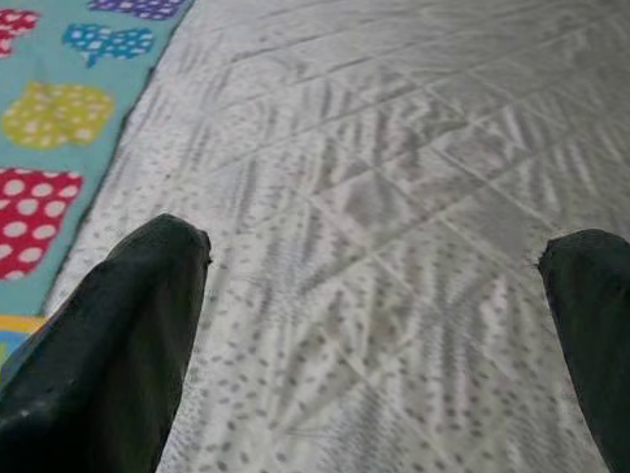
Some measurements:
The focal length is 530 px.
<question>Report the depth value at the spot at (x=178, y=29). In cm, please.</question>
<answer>around 80.2 cm</answer>
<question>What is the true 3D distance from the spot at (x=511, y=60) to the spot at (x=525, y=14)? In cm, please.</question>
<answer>around 19.4 cm</answer>
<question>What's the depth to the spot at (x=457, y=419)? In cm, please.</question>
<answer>around 42.7 cm</answer>
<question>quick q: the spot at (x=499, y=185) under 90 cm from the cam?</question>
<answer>yep</answer>
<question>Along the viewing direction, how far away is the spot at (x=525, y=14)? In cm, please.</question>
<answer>around 97.0 cm</answer>
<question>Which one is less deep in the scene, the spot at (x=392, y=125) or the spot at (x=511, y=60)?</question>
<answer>the spot at (x=392, y=125)</answer>
